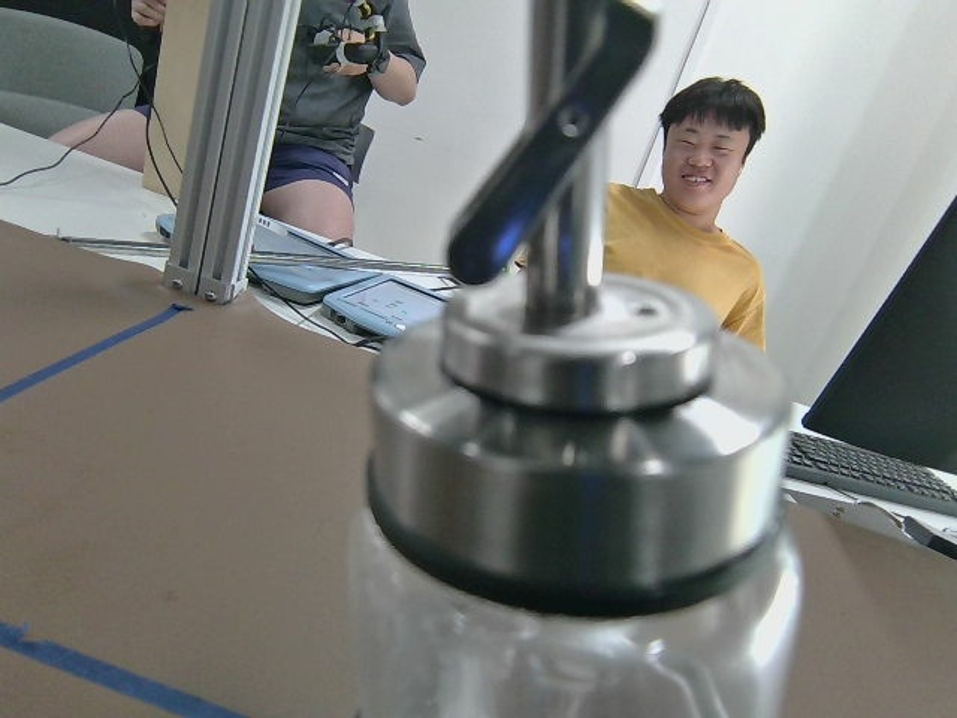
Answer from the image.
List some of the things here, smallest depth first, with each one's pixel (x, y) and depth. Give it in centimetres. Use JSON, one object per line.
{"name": "aluminum extrusion post", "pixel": [245, 56], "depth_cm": 54.6}
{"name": "black monitor", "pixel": [894, 394], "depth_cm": 70.0}
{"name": "blue laptop", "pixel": [302, 284], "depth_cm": 96.0}
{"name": "black computer keyboard", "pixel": [818, 459], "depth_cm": 99.8}
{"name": "blue tablet", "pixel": [386, 305], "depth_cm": 100.0}
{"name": "gray chair", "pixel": [365, 135], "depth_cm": 174.2}

